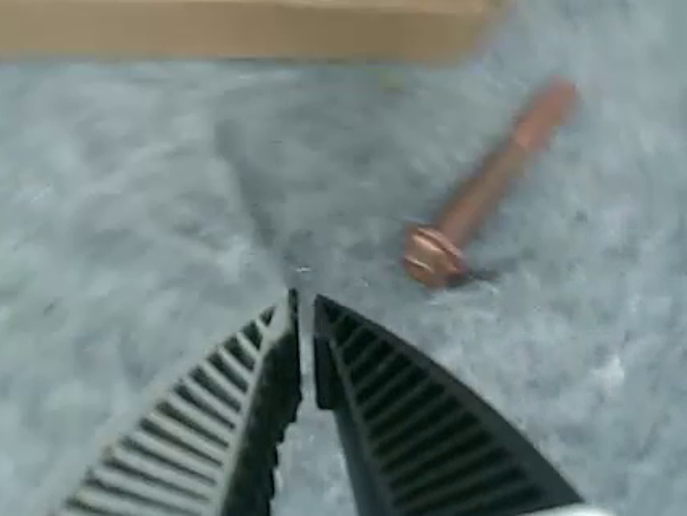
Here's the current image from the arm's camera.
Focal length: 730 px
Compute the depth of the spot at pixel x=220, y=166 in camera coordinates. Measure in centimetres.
21.1
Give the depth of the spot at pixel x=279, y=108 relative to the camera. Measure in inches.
8.7
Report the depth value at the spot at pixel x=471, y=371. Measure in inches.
8.3
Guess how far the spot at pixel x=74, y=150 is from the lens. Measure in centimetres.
20.6
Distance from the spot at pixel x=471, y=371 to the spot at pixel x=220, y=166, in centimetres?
9.4
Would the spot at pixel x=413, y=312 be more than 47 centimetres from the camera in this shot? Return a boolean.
False
